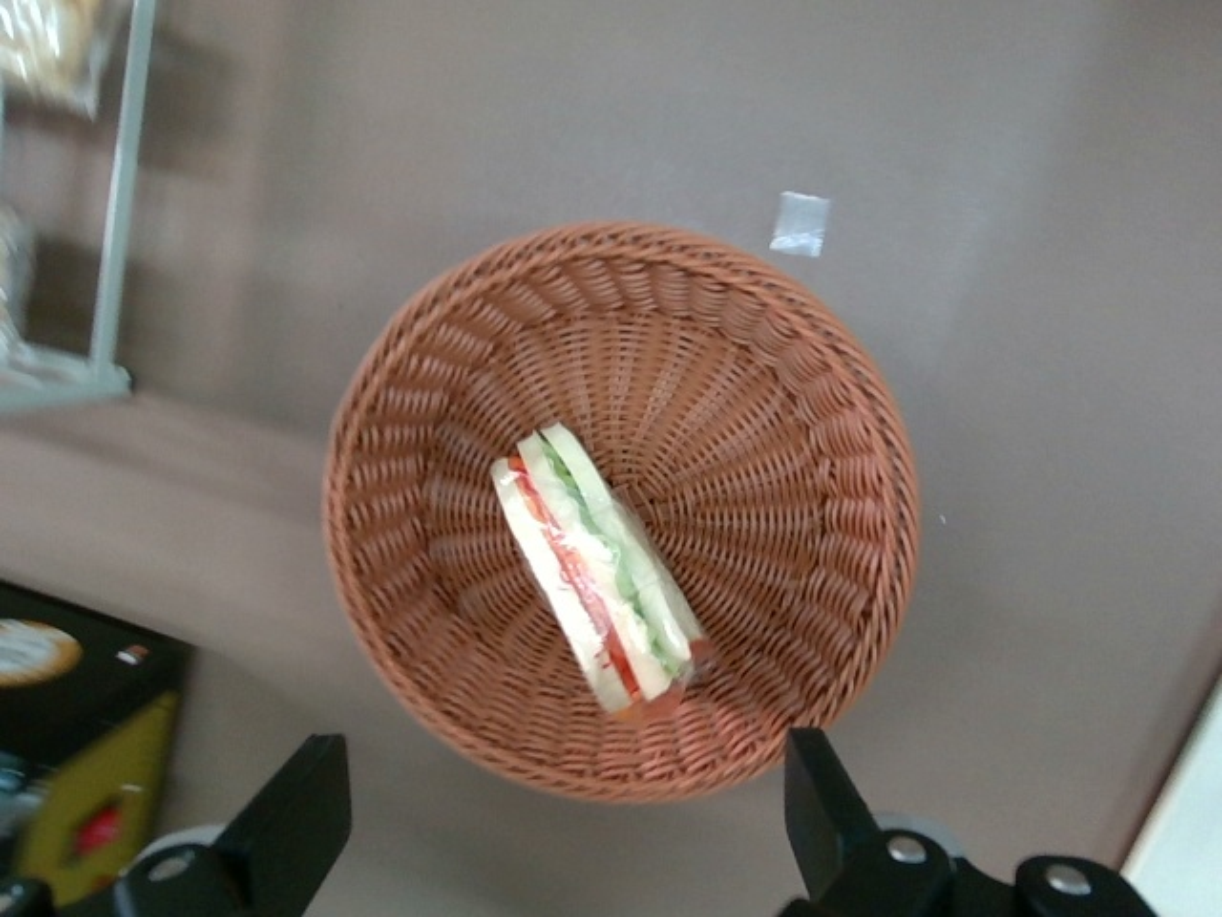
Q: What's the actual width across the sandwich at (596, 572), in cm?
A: 5.1 cm
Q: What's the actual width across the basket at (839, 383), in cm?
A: 29.2 cm
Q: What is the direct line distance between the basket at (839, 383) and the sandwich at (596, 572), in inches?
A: 5.6 in
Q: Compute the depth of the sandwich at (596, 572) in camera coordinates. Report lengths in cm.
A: 33.1 cm
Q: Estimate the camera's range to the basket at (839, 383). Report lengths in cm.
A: 34.7 cm
